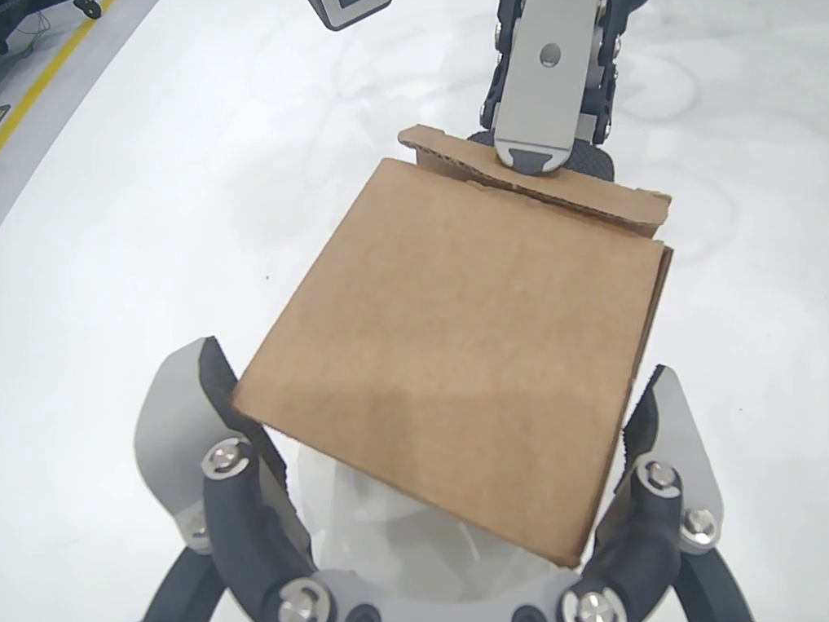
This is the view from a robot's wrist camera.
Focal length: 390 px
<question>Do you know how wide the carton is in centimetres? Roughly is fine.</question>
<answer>9</answer>
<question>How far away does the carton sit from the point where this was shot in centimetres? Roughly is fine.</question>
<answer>9</answer>
